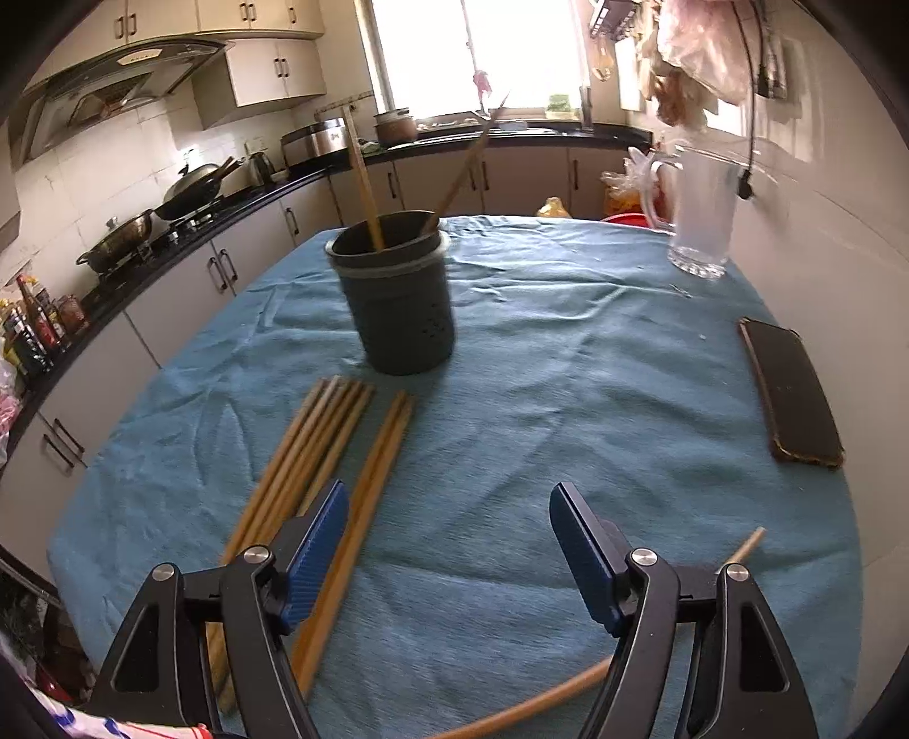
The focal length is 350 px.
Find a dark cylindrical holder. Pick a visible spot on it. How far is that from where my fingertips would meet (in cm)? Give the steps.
Where the fingertips would meet: at (451, 489), depth ≈ 12.9 cm
Dark cylindrical holder: at (396, 288), depth ≈ 20.9 cm
Ahead = object depth - fingertip depth = 20.9 - 12.9 = 8.0 cm
Right of the fingertips ≈ -3.4 cm
Down from the fingertips ≈ -10.1 cm
Total distance = sqrt(ahead^2 + right^2 + down^2) = sqrt(8.0^2 + (-3.4)^2 + (-10.1)^2) = 13.3 cm
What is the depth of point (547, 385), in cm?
23.3
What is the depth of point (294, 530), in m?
0.085
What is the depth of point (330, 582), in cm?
15.2
